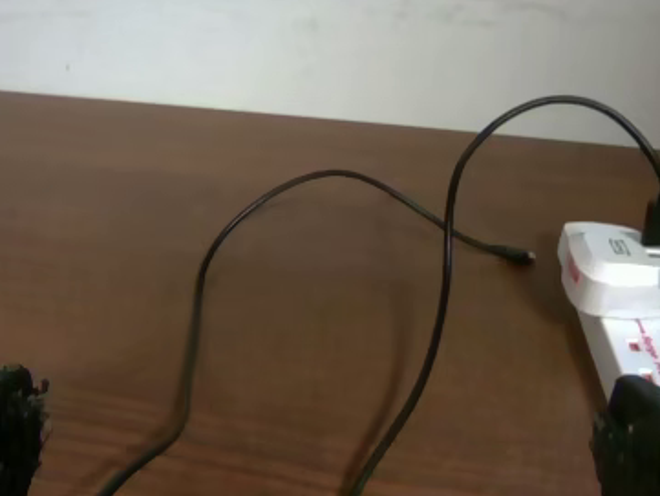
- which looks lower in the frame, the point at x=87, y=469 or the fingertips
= the point at x=87, y=469
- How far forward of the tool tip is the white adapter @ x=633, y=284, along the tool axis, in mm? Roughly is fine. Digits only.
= 206
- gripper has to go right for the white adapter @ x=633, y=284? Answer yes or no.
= yes
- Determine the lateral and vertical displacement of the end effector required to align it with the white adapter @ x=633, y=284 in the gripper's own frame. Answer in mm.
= 170 to the right, 117 down
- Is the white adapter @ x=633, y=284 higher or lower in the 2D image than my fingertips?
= higher
